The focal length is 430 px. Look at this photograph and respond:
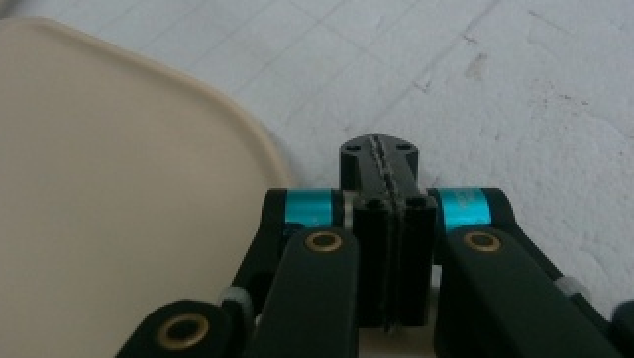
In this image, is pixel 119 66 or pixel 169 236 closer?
pixel 169 236

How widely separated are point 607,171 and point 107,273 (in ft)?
0.427

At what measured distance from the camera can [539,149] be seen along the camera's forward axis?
0.112 meters

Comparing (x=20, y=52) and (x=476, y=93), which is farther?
(x=20, y=52)

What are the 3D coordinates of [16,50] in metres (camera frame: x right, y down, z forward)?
(-0.103, -0.044, 0.149)

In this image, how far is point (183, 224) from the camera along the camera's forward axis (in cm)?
10.2

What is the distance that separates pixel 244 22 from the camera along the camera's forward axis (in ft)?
0.473

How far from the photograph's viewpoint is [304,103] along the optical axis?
128 mm

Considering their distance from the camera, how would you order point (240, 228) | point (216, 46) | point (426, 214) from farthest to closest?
point (216, 46), point (240, 228), point (426, 214)

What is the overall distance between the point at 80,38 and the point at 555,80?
0.155 meters

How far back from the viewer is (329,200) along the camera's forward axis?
0.270 ft

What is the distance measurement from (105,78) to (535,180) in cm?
13.3

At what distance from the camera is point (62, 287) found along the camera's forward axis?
11.4 cm

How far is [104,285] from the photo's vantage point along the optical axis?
11.2cm

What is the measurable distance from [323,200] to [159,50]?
0.094 meters

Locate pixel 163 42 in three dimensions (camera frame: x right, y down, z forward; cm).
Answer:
(-5.2, -4.6, 14.5)

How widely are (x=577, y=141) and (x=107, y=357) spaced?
130 mm

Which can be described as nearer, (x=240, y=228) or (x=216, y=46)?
(x=240, y=228)

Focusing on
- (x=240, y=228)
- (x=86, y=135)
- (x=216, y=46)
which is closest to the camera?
(x=240, y=228)

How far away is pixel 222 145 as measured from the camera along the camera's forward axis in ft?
0.356

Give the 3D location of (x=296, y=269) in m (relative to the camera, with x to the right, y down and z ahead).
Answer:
(-0.003, 0.013, 0.063)

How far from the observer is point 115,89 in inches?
5.29

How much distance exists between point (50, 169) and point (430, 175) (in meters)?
0.099
